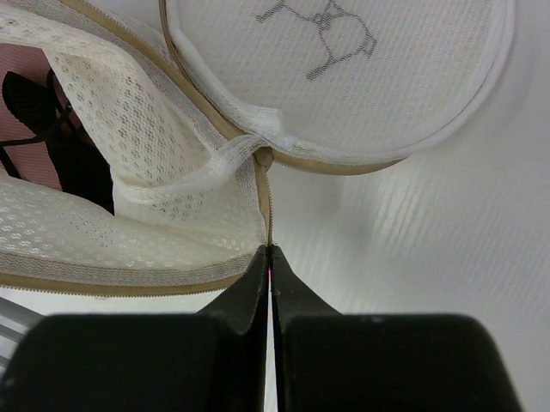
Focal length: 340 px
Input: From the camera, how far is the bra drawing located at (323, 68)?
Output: 0.178 meters
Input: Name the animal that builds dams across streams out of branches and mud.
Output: Beavers build dams across streams out of branches and mud.
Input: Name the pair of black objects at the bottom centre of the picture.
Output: They are the fingers of the gripper.
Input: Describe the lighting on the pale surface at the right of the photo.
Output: The surface is lit softly, with a faint sheen and no harsh shadows.
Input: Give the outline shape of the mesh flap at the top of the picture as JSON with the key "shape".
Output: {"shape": "rounded"}
